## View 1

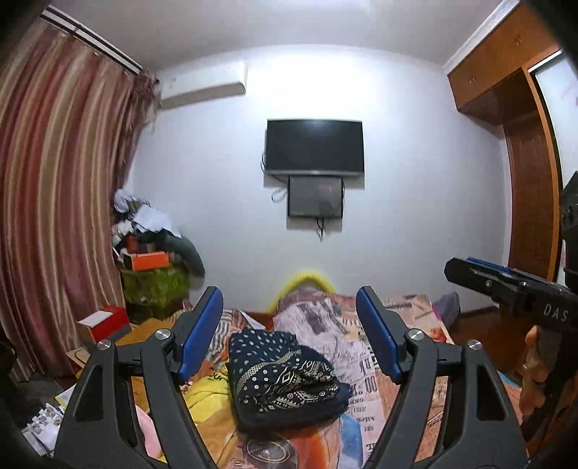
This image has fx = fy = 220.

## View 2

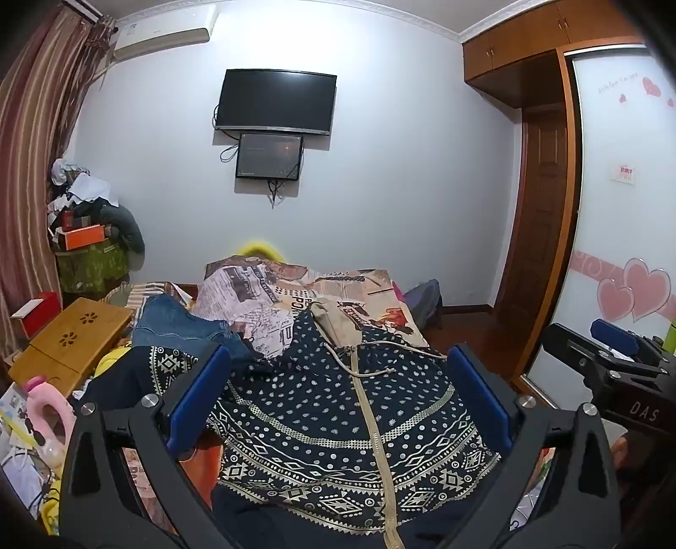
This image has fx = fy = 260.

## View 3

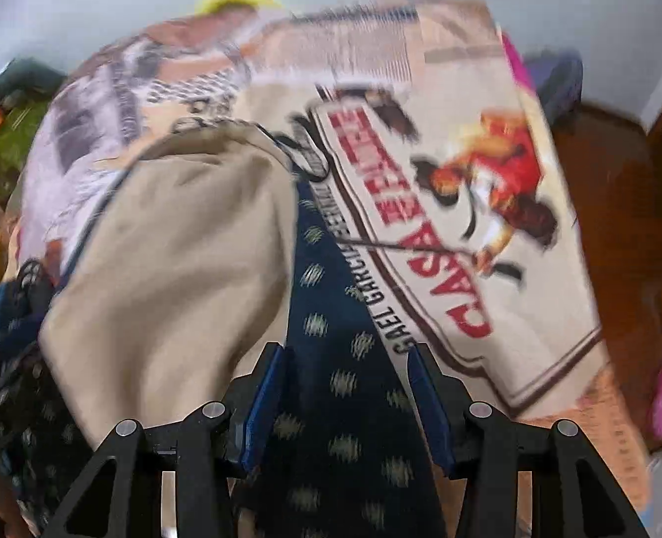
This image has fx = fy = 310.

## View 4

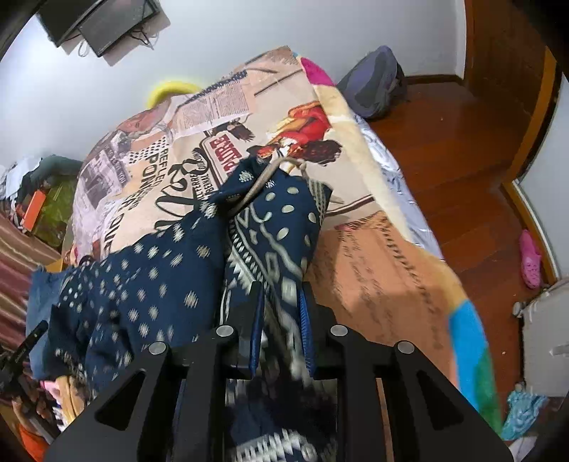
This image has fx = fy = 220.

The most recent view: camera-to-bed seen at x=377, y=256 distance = 0.2 metres
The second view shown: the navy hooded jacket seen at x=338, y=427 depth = 0.4 metres
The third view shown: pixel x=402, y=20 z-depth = 0.3 metres
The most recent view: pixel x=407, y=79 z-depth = 1.1 metres
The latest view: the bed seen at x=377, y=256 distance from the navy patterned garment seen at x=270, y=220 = 0.1 metres
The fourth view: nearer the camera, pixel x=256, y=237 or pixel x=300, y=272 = pixel x=300, y=272
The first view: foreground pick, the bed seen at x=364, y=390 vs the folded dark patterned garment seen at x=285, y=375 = the folded dark patterned garment
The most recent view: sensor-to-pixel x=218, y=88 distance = 0.4 metres
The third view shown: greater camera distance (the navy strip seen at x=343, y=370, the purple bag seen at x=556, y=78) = the purple bag
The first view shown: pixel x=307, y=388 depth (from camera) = 0.4 metres
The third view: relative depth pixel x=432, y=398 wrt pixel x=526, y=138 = -0.2 metres
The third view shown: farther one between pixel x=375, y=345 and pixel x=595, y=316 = pixel x=595, y=316
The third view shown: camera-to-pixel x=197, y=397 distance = 0.1 metres
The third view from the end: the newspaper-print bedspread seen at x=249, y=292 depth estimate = 0.8 metres
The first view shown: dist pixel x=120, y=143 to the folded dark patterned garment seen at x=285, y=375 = 2.1 metres
